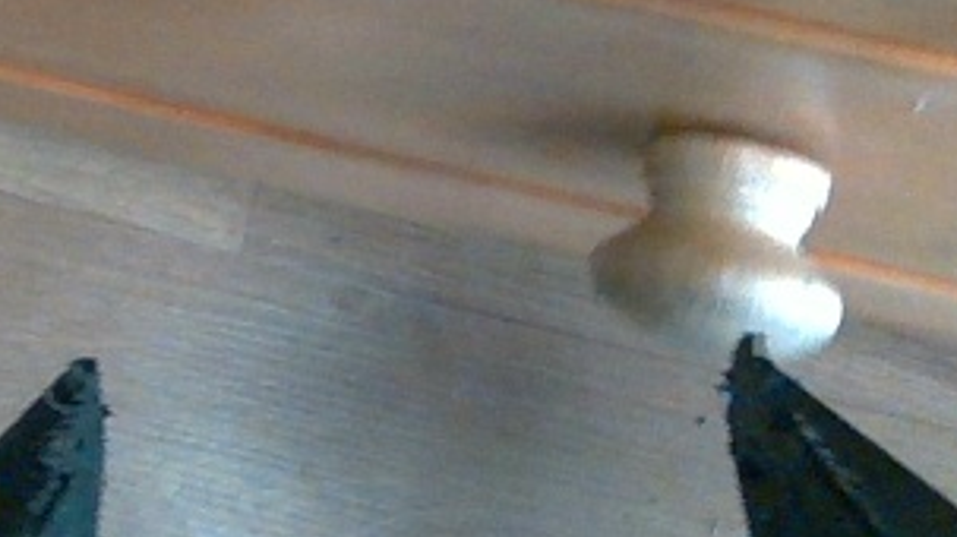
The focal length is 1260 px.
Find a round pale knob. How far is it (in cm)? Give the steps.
Location: (724, 247)
Opposite edges: (704, 338), (755, 136)
Size in pixels = √((755 − 704)² + (338 − 136)²) = 208 px
Actual size ≈ 2.1 cm
Depth = focal length × actual size / size in pixels = 1260 × 2.1 / 208 = 12.7 cm
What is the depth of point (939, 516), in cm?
7.9
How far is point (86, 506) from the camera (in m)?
0.091
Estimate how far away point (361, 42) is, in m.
0.129
